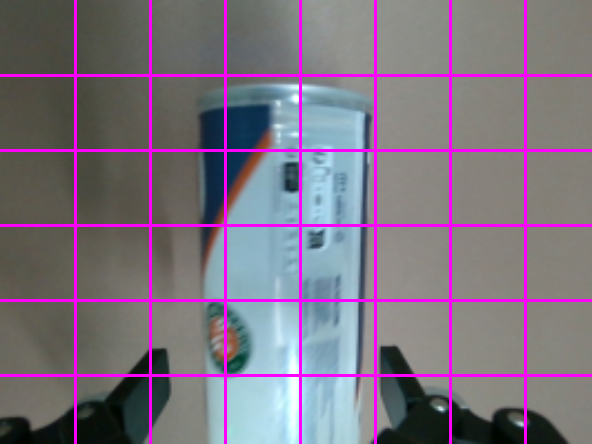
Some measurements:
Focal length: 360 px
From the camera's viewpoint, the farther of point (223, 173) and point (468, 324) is point (468, 324).
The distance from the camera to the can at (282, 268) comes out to 126 millimetres.
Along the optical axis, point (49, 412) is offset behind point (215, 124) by 71 millimetres.
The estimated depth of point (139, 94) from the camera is 185 millimetres.
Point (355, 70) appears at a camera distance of 195 millimetres.
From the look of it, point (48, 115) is 180 millimetres from the camera.
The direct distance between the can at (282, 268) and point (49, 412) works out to 176 millimetres.
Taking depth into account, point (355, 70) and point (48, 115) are 162 millimetres apart.
